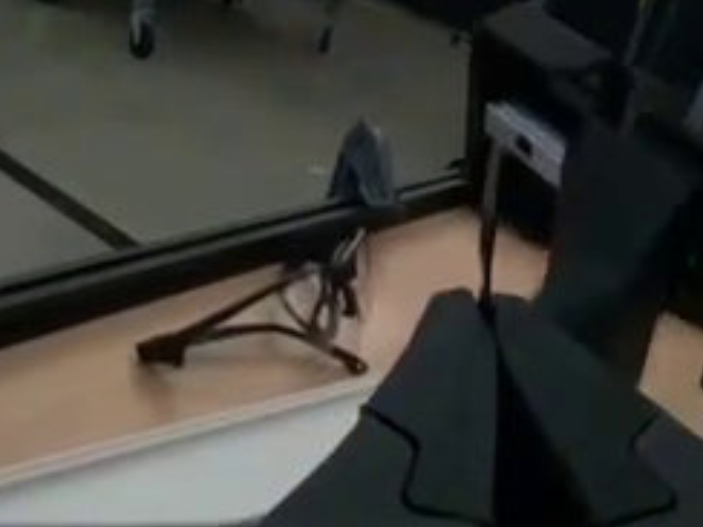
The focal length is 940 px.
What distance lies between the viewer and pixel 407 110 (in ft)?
11.774

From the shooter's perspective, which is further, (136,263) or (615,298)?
(136,263)

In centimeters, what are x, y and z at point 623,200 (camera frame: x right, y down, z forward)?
(5.4, -1.3, 18.2)

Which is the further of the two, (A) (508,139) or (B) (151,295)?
(B) (151,295)

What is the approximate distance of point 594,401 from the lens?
0.258 ft

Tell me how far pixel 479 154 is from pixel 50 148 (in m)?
2.335

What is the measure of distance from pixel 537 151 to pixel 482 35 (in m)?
0.031

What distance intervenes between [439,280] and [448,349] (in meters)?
0.457

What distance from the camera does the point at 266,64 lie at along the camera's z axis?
3627mm

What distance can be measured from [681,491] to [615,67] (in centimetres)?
15.7

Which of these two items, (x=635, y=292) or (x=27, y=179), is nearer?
(x=635, y=292)

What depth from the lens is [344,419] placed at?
15.45 inches

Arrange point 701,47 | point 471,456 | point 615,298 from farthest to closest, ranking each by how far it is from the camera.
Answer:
point 701,47
point 615,298
point 471,456

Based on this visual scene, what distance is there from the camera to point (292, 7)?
15.150ft

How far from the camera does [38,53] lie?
9.932 ft

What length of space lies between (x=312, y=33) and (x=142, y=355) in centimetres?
408.5

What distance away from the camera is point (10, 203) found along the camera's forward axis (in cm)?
211.6

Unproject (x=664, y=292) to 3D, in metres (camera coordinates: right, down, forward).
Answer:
(0.065, 0.006, 0.190)

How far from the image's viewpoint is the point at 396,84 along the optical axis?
3894 mm

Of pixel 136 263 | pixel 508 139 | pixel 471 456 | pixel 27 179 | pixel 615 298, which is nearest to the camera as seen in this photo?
pixel 471 456

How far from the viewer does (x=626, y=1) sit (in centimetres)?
342.7

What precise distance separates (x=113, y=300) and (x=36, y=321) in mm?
38

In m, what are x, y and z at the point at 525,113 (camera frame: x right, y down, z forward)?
(0.042, -0.036, 0.219)
